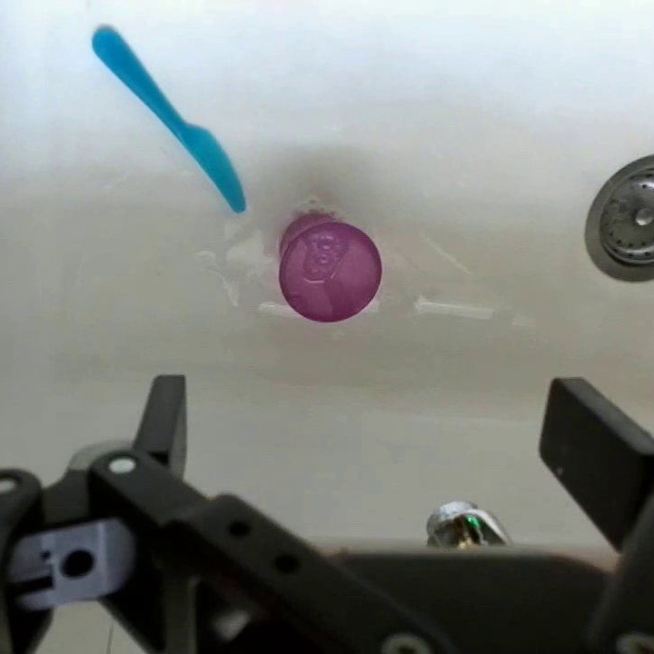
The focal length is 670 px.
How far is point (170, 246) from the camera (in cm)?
55.9
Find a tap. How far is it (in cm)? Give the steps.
Location: (464, 523)
Edge pixels: (427, 525), (500, 525)
Size in the image = 500 - 427 = 73 px
Physical size ≈ 2.5 cm
Distance from the camera = focal length · physical size / size in the image = 670 · 2.5 / 73 = 22.9 cm
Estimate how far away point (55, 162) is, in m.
0.529
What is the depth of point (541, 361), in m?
0.618
